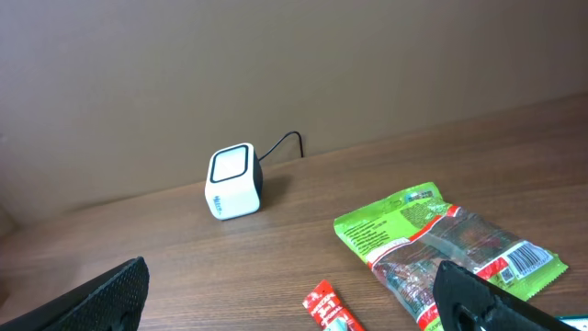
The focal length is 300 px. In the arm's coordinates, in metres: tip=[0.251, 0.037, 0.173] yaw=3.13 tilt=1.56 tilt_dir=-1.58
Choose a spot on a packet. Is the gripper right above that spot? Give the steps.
Packet: pixel (411, 231)
Where the gripper would land: below the image
Error right in the image ≈ 0.082 m
Error up in the image ≈ 0.186 m
Image right, in the arm's axes = (cos(yaw), sin(yaw)) = (cos(3.13), sin(3.13)) = (-1.000, 0.012)
Image up, in the arm's axes = (-sin(yaw), cos(yaw)) = (-0.012, -1.000)
Move = error right × image right + error up × image up = 0.082 × (-1.000, 0.012) + 0.186 × (-0.012, -1.000) = (-0.084, -0.185) m
Goal = tip + move = (0.251, 0.037) + (-0.084, -0.185) = (0.167, -0.148) m
Length of the move = √((-0.084)² + (-0.185)²) = 0.203 m
Lined up (within 0.02 m)? 0.203 ≥ 0.02, so no
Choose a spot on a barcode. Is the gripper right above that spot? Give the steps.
Barcode: pixel (529, 256)
Where the gripper would land: below the image
Error right in the image ≈ 0.162 m
Error up in the image ≈ 0.126 m
Image right, in the arm's axes = (cos(yaw), sin(yaw)) = (cos(3.13), sin(3.13)) = (-1.000, 0.012)
Image up, in the arm's axes = (-sin(yaw), cos(yaw)) = (-0.012, -1.000)
Move = error right × image right + error up × image up = 0.162 × (-1.000, 0.012) + 0.126 × (-0.012, -1.000) = (-0.164, -0.124) m
Goal = tip + move = (0.251, 0.037) + (-0.164, -0.124) = (0.087, -0.087) m
Length of the move = √((-0.164)² + (-0.124)²) = 0.206 m
Lined up (within 0.02 m)? 0.206 ≥ 0.02, so no
